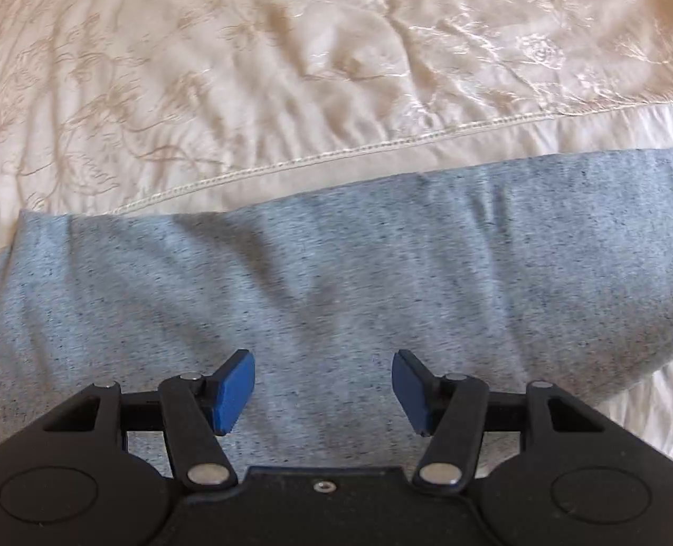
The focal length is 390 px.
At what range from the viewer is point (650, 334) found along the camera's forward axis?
203mm

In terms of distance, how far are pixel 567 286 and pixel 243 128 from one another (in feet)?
0.828

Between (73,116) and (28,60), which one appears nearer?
(73,116)

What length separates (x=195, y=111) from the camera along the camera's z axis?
0.927 feet

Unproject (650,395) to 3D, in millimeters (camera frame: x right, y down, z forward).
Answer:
(216, 84, 194)

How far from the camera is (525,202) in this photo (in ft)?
0.764

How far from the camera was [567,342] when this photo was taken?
0.209 m

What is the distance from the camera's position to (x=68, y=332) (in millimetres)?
220

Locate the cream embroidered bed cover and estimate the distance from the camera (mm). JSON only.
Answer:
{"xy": [269, 55], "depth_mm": 294}

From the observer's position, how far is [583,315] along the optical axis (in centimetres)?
21.3

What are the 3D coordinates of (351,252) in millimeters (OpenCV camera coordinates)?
(9, -12, 232)

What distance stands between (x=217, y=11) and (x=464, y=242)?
0.331 meters

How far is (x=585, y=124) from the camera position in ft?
0.823

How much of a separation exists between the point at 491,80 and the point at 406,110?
3.26 inches

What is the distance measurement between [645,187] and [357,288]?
0.240 meters

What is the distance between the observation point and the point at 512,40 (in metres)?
0.290

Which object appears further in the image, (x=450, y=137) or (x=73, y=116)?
(x=73, y=116)
